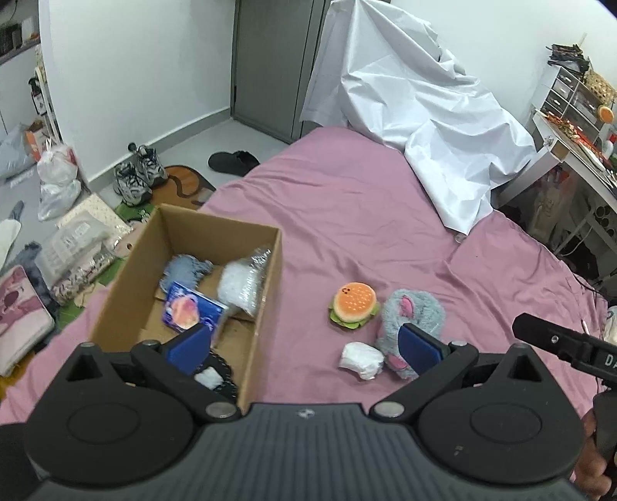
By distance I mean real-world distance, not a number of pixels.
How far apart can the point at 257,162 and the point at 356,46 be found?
2.449ft

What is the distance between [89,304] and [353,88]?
0.671m

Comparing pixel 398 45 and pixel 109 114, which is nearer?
pixel 398 45

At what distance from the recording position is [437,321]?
0.287 metres

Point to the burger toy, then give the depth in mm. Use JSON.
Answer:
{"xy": [353, 306], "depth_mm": 333}

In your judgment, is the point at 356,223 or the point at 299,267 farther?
the point at 356,223

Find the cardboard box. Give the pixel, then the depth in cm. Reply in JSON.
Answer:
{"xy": [262, 308], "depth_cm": 24.6}

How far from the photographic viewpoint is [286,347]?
0.322 m

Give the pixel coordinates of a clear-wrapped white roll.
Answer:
[245,281]

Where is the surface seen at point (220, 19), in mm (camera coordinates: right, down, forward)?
(-415, -1159, 995)

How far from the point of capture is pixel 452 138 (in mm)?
610

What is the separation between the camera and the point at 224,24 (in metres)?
1.031

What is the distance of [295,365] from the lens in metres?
0.309

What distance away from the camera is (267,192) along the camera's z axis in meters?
0.469

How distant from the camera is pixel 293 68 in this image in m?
1.112

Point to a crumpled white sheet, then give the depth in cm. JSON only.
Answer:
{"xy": [417, 116], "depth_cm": 63.4}

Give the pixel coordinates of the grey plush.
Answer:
[415,320]

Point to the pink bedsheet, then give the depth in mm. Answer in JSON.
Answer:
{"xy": [347, 200], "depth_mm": 482}

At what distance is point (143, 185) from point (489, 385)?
47.33 inches

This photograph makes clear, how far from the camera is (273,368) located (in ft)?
1.000

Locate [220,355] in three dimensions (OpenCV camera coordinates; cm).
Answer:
(-9.5, 11.0, 30.1)

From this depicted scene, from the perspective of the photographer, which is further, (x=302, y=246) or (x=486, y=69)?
(x=486, y=69)

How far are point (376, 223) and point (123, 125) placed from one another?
1186mm
